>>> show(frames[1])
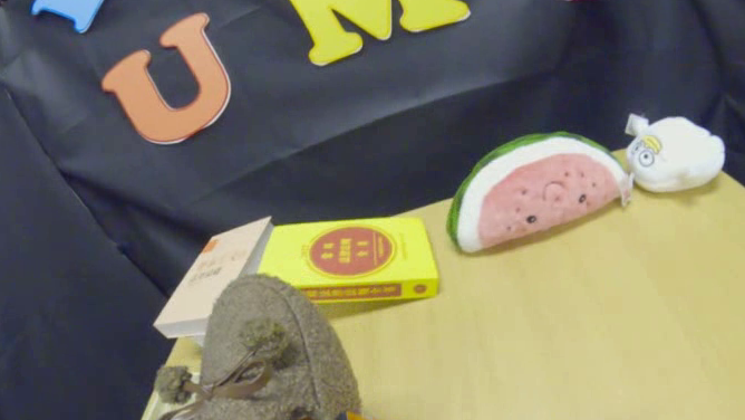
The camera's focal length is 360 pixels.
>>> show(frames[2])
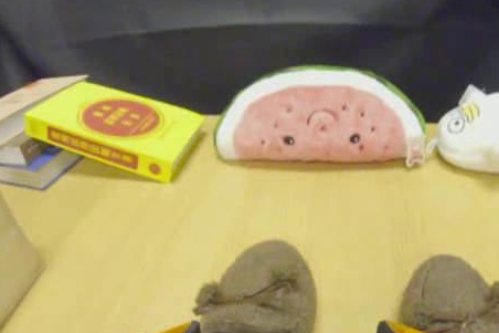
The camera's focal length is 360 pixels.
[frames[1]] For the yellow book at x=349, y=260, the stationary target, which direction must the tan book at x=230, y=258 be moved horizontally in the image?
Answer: right
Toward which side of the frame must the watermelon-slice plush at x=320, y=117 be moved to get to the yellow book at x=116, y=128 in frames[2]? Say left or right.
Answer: left
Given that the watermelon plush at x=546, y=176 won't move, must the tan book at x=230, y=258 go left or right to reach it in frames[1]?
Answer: right
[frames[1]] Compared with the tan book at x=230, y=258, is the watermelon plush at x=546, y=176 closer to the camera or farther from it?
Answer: closer
